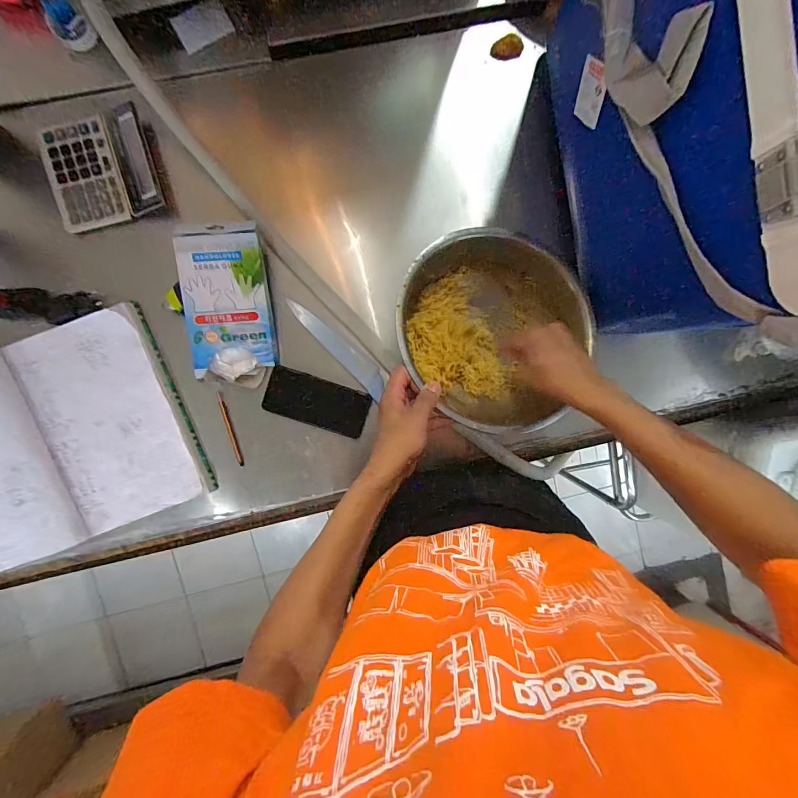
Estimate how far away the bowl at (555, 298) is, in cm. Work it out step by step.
Edges: (495, 227), (495, 434)
Actual size across the line of sight: about 29.9 cm
Apparent size = 434 - 227 = 207 px
Focal length: about 390 px
Depth = focal length * actual size / apparent size = 390 * 29.9 / 207 = 56.3 cm
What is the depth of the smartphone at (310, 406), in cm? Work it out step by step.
Edges: (266, 385), (367, 418)
Actual size across the line of sight: about 16.8 cm
Apparent size = sqrt((367 - 266)^2 + (418 - 385)^2) = 106 px
Depth = focal length * actual size / apparent size = 390 * 16.8 / 106 = 61.8 cm
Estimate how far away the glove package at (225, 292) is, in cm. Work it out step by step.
Edges: (232, 224), (258, 367)
Actual size across the line of sight: about 21.2 cm
Apparent size = sqrt((258 - 232)^2 + (367 - 224)^2) = 145 px
Depth = focal length * actual size / apparent size = 390 * 21.2 / 145 = 57.0 cm
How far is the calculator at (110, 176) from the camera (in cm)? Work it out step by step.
Edges: (83, 118), (119, 225)
Actual size across the line of sight: about 16.5 cm
Apparent size = sqrt((119 - 83)^2 + (225 - 118)^2) = 113 px
Depth = focal length * actual size / apparent size = 390 * 16.5 / 113 = 56.9 cm
